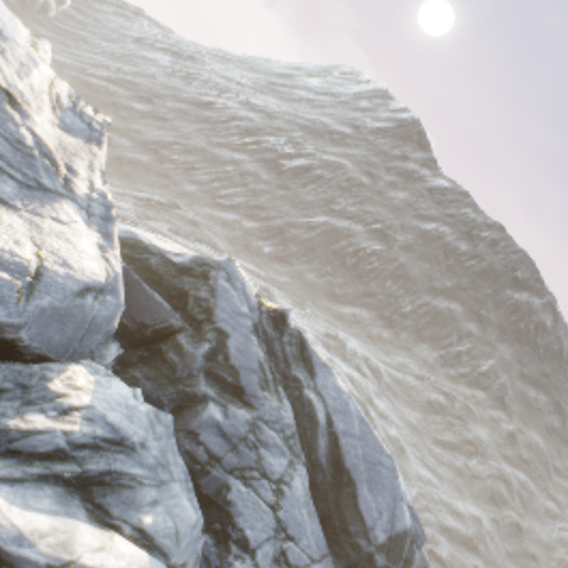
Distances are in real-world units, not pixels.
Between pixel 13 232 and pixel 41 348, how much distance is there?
2573 millimetres

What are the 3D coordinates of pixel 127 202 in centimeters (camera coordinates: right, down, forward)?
(-1540, -852, 7396)

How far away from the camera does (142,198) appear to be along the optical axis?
78.2m

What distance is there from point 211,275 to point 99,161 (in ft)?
18.1

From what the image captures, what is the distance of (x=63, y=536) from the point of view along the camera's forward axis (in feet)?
43.1

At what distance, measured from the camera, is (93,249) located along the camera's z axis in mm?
18036

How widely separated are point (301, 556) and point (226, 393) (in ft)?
17.0

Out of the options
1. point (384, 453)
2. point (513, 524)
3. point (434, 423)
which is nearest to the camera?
point (384, 453)

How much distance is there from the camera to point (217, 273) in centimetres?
2421

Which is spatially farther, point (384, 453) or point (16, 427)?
point (384, 453)

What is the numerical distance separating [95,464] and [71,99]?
11.2m

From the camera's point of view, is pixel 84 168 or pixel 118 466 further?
pixel 84 168

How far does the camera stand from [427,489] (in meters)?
55.4

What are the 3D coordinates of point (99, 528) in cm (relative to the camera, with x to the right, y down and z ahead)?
(-339, 467, 1435)

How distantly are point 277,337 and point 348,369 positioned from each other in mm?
37823

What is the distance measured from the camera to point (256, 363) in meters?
23.0

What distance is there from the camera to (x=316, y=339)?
62.4 meters

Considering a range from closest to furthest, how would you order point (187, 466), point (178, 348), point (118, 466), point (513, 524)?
point (118, 466)
point (187, 466)
point (178, 348)
point (513, 524)

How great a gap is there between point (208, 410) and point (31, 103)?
31.1ft

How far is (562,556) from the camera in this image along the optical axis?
66348 millimetres

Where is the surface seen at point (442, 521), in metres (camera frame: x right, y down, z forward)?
(12.23, 17.94, 51.59)

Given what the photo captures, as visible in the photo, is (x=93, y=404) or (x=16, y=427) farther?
(x=93, y=404)

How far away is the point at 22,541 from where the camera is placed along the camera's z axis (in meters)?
12.4
